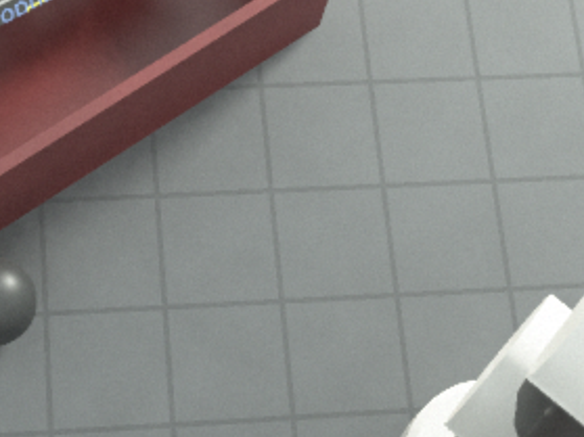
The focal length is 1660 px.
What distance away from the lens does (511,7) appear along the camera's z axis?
89.8 cm

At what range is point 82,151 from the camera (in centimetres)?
79.8

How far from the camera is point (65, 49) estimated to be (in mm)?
852

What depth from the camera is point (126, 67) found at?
2.798 feet
